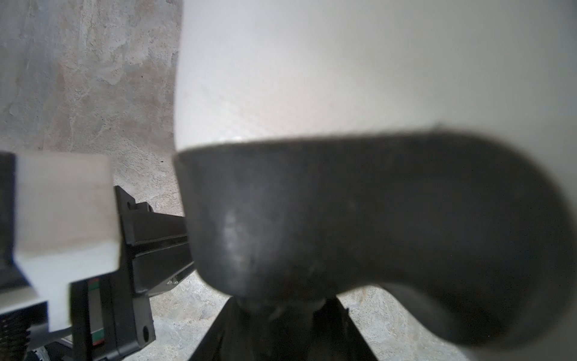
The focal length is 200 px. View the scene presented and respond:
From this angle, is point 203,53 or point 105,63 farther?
point 105,63

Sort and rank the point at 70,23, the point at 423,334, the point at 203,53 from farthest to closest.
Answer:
the point at 70,23, the point at 423,334, the point at 203,53

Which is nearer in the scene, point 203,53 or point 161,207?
point 203,53

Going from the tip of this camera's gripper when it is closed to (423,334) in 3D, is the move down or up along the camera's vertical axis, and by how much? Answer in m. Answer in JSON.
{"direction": "down", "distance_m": 0.121}

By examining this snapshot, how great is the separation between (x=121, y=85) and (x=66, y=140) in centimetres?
12.4

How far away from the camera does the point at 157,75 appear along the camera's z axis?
279 mm

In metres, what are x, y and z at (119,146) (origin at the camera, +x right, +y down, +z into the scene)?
(-0.235, -0.065, 0.300)

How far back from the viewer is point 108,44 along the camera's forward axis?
0.936 ft

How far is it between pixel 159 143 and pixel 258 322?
11.90 inches

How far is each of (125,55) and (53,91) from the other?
134mm

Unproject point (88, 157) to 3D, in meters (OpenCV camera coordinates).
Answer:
(-0.063, -0.011, 0.067)

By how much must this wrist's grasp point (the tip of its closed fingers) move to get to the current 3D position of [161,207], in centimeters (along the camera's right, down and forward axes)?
(-17.2, -3.1, 20.5)

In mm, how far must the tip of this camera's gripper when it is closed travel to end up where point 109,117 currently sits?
356

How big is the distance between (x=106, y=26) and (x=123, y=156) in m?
0.168

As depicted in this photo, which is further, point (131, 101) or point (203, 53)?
point (131, 101)

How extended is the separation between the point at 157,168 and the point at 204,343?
290 mm

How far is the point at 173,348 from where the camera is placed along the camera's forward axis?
32.2 cm

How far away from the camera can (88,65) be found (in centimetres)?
29.3

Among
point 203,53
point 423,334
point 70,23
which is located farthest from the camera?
point 70,23

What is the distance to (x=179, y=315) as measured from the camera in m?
0.314

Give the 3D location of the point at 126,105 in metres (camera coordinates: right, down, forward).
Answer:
(-0.219, -0.119, 0.291)

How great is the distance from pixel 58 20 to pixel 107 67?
0.324ft

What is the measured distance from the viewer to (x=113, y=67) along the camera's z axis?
28.8 cm

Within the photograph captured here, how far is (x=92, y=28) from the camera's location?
0.939ft

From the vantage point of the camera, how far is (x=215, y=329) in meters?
0.063

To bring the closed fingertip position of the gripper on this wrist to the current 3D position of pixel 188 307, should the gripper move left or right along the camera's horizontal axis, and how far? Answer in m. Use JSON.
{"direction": "left", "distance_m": 0.137}

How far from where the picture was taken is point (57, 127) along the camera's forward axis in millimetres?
312
